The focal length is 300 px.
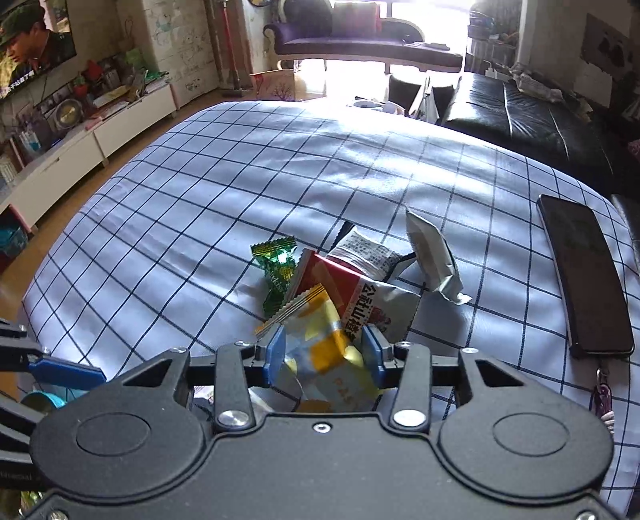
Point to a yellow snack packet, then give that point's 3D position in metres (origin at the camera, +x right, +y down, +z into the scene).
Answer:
(320, 340), at (-0.002, 0.038, 0.139)

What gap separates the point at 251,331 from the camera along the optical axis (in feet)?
0.620

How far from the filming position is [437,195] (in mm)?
254

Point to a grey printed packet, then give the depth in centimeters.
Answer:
(365,252), 19.4 centimeters

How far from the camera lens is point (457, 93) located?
4.078 feet

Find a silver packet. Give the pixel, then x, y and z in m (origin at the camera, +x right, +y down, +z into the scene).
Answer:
(431, 256), at (0.071, -0.003, 0.188)

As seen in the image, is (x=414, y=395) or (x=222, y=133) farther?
(x=222, y=133)

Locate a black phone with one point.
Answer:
[583,276]

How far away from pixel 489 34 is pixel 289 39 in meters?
1.650

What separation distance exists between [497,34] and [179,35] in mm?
2520

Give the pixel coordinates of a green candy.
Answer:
[276, 272]

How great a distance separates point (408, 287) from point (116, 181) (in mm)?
372

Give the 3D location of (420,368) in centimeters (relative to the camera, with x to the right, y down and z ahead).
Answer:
(2.7, 3.0, 7.7)

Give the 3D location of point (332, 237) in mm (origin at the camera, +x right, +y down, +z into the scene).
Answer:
(7, -19, 234)

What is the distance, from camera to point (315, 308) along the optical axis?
15.0cm

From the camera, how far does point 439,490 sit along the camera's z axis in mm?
36

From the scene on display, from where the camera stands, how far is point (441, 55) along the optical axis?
178.7 cm

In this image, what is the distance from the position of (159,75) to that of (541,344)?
8.562 feet

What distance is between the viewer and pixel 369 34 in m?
2.019

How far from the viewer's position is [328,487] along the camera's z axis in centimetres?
3.9

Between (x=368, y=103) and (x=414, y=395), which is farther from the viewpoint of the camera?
(x=368, y=103)

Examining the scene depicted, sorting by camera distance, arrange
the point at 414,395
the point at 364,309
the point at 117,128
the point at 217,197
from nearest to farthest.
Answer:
the point at 414,395
the point at 364,309
the point at 217,197
the point at 117,128
